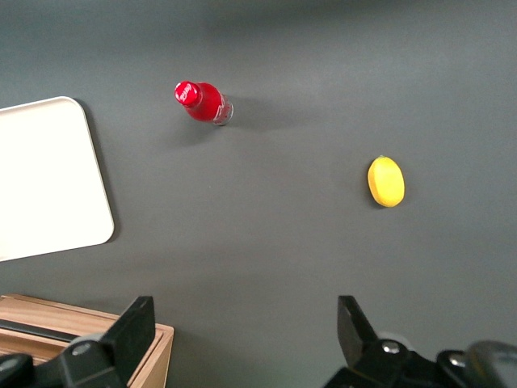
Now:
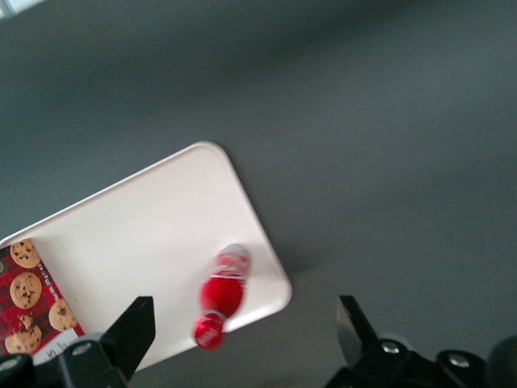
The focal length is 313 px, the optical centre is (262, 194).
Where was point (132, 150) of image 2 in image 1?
[14, 91]
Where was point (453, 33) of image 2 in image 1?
[283, 60]
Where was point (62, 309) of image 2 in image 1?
out of view
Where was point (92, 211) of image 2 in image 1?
out of view
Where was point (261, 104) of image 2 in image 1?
[122, 79]
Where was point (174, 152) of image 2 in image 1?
[47, 101]
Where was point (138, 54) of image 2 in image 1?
[31, 14]
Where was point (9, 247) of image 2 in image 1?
out of view
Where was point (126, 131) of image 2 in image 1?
[11, 74]
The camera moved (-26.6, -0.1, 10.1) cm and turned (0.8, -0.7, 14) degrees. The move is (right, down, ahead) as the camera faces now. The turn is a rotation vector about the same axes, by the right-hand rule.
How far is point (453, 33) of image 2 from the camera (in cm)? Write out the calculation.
In image 1: (283, 60)
Lens distortion: small
With the camera's turn undone = (283, 60) rotated by (-0.8, 0.7, -14) degrees = (254, 64)
Shift in x = 254 - 453 = -199 px
Pixels from centre = 254 - 262 = -8 px
Depth = (focal length * move right - pixels from centre * move ahead) / shift = (313 * (-26.6) - (-8) * 10.1) / (-199) = (-8325.8 - (-80.8)) / (-199) = -8245 / (-199) = 41.4 cm
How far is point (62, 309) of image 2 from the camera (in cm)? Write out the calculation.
In image 1: out of view, so can't triangulate
Estimated depth ≈ 45.0 cm
